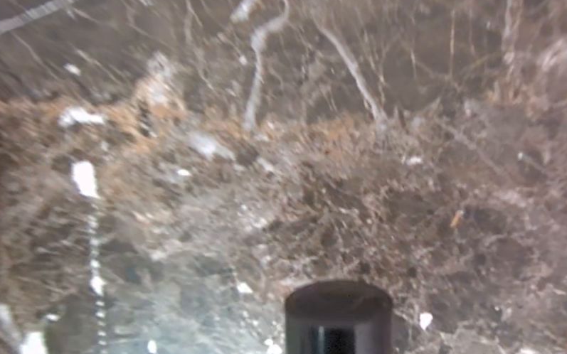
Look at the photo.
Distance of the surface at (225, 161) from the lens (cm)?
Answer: Looks like 16.5 centimetres.
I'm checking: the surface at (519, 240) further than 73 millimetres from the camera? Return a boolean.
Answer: true
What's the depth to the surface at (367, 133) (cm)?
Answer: Estimated at 16.1 centimetres.
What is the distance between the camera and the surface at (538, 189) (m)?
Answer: I'd estimate 0.158 metres.
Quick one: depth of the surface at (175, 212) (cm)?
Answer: Close to 16.7 centimetres.
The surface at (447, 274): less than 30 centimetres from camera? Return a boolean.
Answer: true
